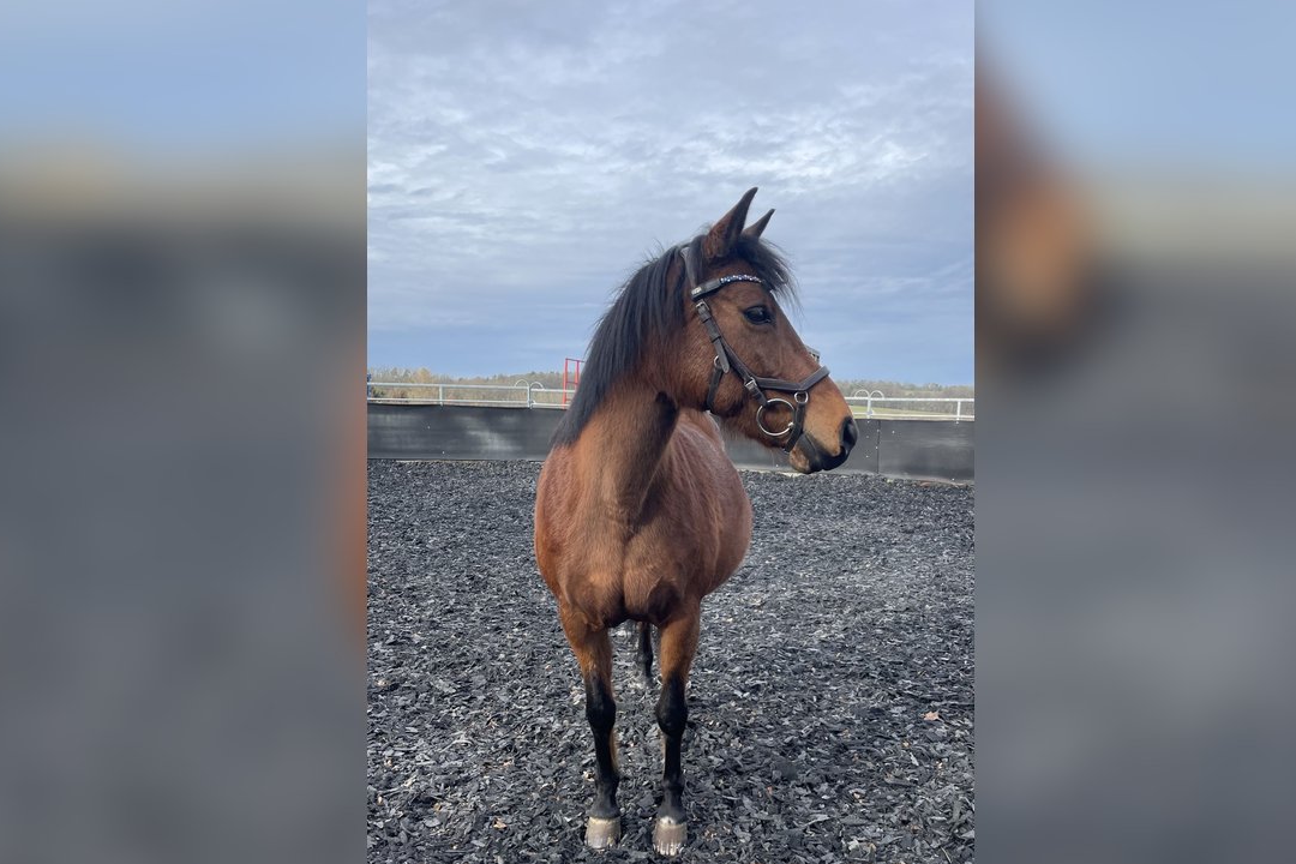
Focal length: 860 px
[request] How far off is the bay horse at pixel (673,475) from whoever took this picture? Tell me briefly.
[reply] Maybe 8.5 feet.
